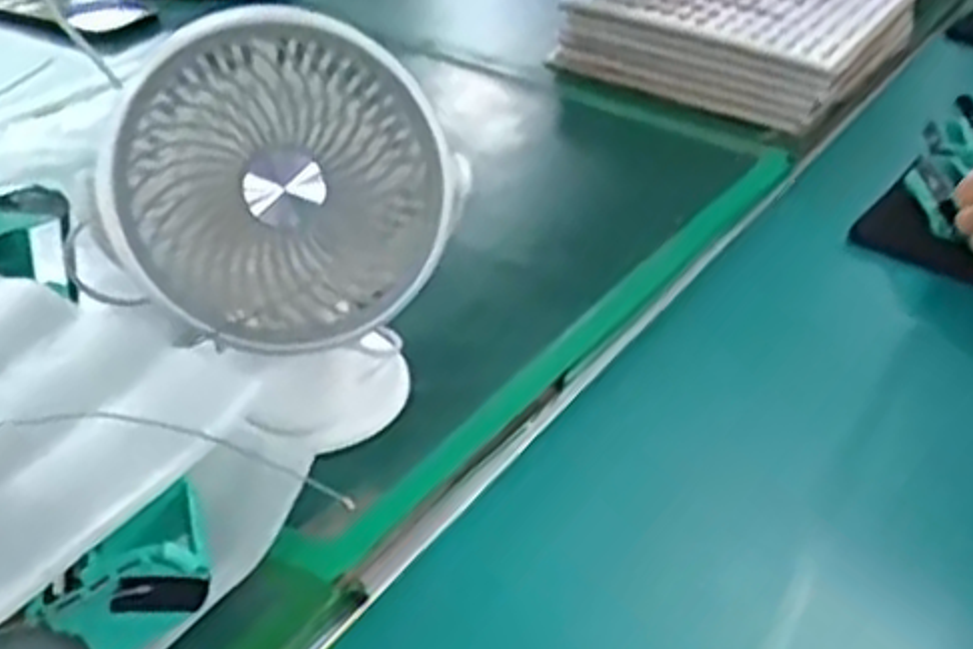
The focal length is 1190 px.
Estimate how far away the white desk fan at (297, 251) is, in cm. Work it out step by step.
Edges: (126, 88), (402, 409)
Real size ≈ 19.5 cm
Apparent size = √((402 - 126)² + (409 - 88)²) = 423 px
Depth = focal length × real size / apparent size = 1190 × 19.5 / 423 = 54.9 cm
